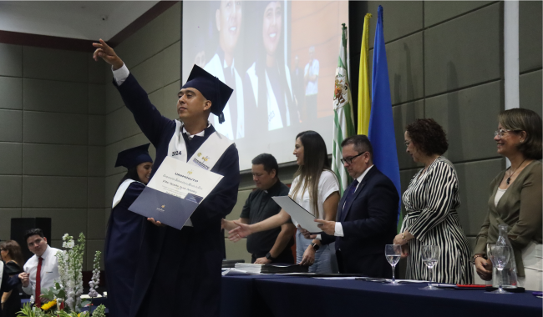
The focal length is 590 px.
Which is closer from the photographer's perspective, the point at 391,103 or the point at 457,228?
the point at 457,228

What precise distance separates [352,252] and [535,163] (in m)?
0.93

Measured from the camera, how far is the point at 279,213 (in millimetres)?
3598

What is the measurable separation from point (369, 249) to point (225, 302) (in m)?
0.73

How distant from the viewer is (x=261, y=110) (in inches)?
213

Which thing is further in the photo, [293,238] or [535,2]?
[293,238]

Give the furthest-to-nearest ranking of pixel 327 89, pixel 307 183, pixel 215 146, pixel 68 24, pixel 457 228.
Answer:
pixel 68 24 → pixel 327 89 → pixel 307 183 → pixel 457 228 → pixel 215 146

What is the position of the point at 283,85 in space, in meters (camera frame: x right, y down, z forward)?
(0.10, -0.63, 5.07)

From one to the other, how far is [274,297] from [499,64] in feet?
6.21

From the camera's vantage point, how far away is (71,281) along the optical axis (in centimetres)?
185

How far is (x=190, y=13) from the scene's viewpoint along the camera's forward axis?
266 inches

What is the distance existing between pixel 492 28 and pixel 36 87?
736cm

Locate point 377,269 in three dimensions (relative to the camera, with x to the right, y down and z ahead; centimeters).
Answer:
(50, 52, 277)

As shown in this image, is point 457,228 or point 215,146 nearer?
point 215,146

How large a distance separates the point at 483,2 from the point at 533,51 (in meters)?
0.49

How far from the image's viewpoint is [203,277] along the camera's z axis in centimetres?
216

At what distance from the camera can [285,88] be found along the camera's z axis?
16.6 feet

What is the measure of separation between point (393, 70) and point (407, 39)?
0.23 metres

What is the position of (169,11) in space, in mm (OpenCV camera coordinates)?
(-1296, -1867, 7449)

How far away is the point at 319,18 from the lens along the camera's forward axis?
4598mm

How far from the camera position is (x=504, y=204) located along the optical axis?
7.88ft

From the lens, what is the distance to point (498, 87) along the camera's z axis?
3.33 m

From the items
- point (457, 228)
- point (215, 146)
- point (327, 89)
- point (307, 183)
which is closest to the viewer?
point (215, 146)
